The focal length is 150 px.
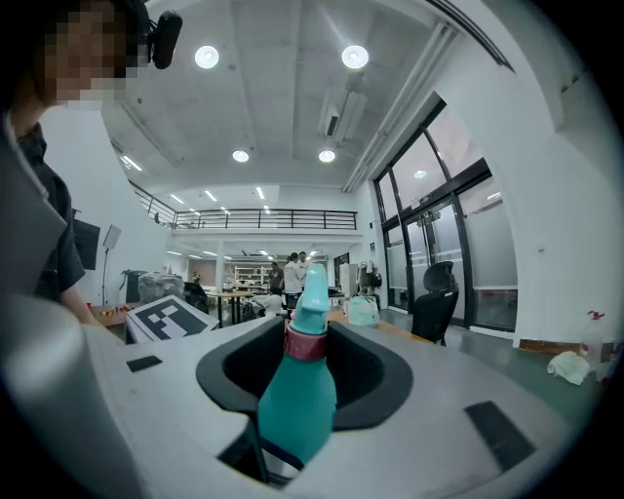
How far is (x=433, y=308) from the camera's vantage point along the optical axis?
2.241 ft

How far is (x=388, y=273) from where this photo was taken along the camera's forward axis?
3917 mm

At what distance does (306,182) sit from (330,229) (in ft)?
6.040

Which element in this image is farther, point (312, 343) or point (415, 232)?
point (415, 232)

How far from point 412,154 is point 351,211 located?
2.745 metres

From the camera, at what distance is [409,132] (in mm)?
2353

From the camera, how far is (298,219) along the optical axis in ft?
16.260

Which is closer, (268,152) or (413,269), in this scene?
(413,269)

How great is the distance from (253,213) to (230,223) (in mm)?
909

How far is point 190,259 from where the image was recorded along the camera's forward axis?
16.977 ft

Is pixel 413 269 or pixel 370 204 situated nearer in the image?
pixel 413 269

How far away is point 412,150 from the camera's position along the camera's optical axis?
2.611 meters

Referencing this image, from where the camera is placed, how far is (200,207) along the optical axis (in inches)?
201.70

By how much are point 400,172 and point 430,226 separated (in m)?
1.671

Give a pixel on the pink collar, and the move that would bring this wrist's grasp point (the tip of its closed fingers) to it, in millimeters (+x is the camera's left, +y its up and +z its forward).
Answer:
(306, 344), offset (-6, -6, -25)

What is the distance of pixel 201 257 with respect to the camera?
5.130 m

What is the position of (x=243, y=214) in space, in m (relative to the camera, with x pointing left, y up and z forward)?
(2.369, 1.212, 5.027)

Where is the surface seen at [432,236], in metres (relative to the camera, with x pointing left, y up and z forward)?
(-2.508, 0.241, 2.465)
